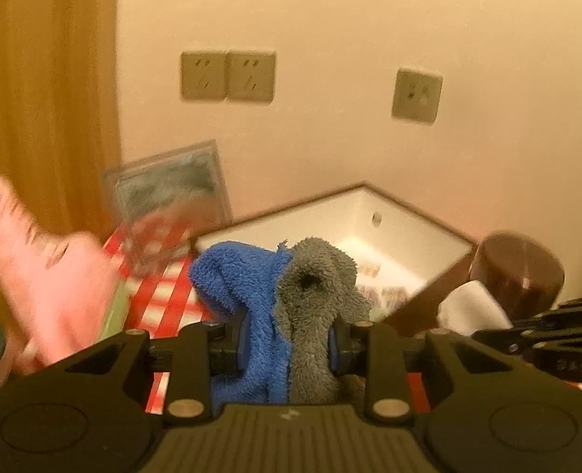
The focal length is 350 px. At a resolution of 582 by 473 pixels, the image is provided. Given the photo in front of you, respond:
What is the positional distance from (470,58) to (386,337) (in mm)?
624

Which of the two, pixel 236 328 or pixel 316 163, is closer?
pixel 236 328

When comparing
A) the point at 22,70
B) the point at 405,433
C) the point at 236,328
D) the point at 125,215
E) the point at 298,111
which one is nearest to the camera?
the point at 405,433

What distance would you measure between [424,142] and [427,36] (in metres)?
0.198

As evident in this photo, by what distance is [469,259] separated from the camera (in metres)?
0.459

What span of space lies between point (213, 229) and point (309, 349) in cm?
37.1

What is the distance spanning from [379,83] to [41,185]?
0.563 meters

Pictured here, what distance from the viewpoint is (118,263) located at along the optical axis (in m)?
0.553

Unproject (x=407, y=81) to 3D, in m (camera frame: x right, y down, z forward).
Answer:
(0.203, -0.268, 0.548)

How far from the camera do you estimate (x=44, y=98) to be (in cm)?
37.2

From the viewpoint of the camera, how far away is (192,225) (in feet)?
1.943

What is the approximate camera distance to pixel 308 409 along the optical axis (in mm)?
61

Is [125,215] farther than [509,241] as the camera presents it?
Yes

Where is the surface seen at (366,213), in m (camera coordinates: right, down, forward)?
(0.139, -0.041, 0.639)

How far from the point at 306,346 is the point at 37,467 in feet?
0.297

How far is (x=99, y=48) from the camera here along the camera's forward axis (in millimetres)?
476

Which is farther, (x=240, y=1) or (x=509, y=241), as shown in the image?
(x=240, y=1)

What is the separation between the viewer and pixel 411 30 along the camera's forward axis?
50.4 centimetres

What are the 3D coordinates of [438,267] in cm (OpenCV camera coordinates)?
(24.1, 5.2, 54.4)

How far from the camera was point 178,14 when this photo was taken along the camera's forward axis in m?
0.504

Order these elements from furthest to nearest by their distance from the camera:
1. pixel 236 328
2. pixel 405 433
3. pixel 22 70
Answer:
pixel 22 70 → pixel 236 328 → pixel 405 433

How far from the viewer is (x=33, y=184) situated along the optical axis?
0.383 m

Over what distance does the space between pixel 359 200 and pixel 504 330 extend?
453 millimetres
